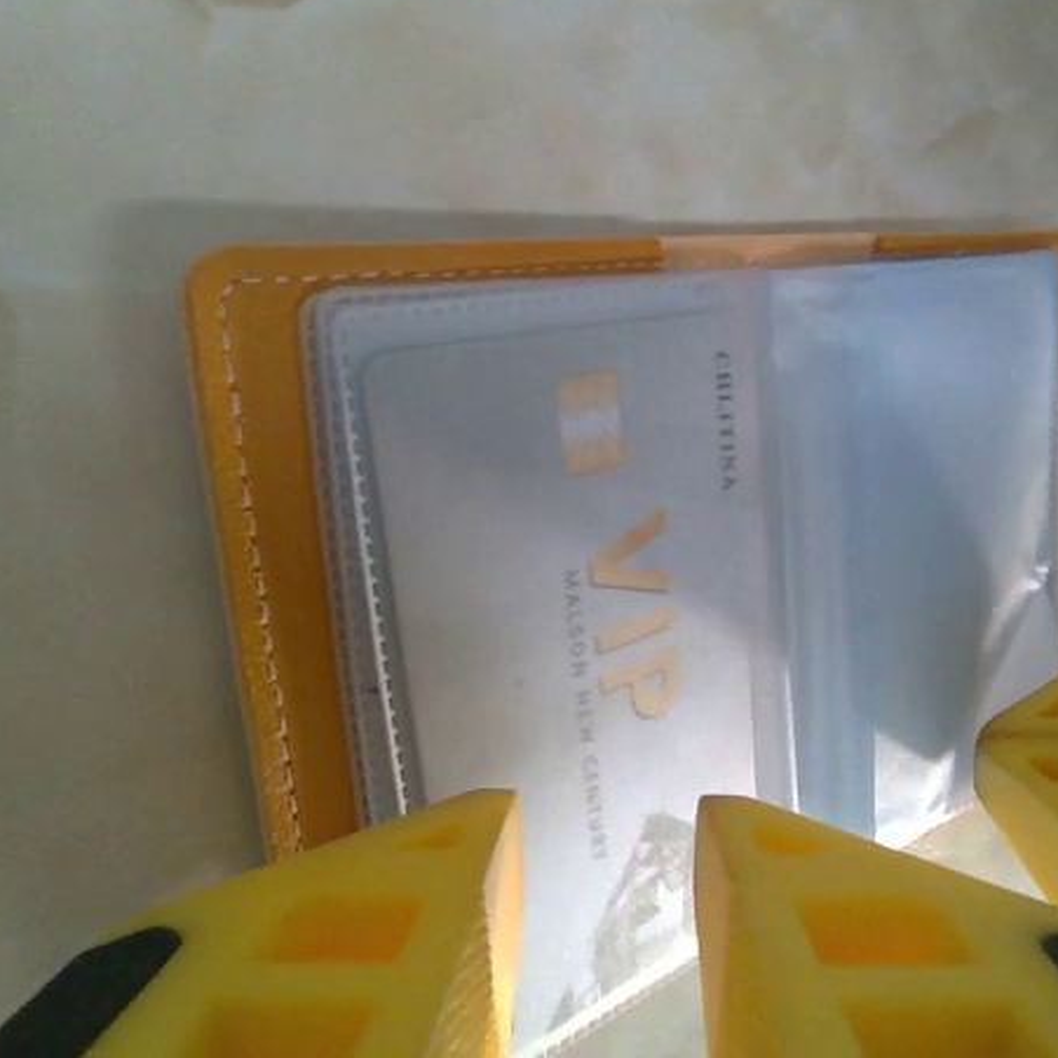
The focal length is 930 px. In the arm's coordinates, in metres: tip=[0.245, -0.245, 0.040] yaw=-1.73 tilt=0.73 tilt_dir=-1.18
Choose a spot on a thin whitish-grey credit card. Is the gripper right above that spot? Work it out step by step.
Thin whitish-grey credit card: pixel (566, 507)
Going straight down, the gripper lands at: (516, 782)
Offset right in the picture ≈ 0.007 m
Offset up in the picture ≈ 0.033 m
Picture right, in the arm's axes = (cos(yaw), sin(yaw)) = (cos(-1.73), sin(-1.73)) = (-0.159, -0.987)
Picture up, in the arm's axes = (-sin(yaw), cos(yaw)) = (0.987, -0.159)
Move = offset right × picture right + offset up × picture up = 0.007 × (-0.159, -0.987) + 0.033 × (0.987, -0.159) = (0.031, -0.012) m
Target = tip + move = (0.245, -0.245) + (0.031, -0.012) = (0.276, -0.257) m
Length of the move = √(0.031² + (-0.012)²) = 0.033 m
Lined up (within 0.02 m)? 0.033 ≥ 0.02, so no
